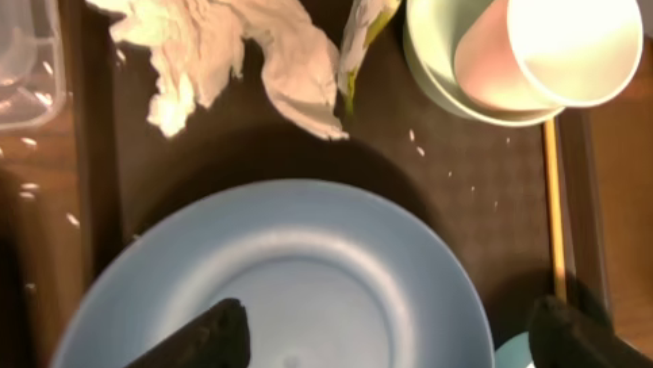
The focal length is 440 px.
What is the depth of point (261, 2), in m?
0.230
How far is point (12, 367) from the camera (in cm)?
20.7
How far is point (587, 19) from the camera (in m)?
0.224
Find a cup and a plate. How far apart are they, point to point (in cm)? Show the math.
Cup: at (552, 43), depth ≈ 23.7 cm
Plate: at (350, 284), depth ≈ 25.4 cm
Difference across the image ≈ 17.4 cm
Depth difference = 25.4 − 23.7 = 1.7 cm
Total distance = √(difference across the image² + depth difference²) = √(17.4² + 1.7²) = 17.5 cm
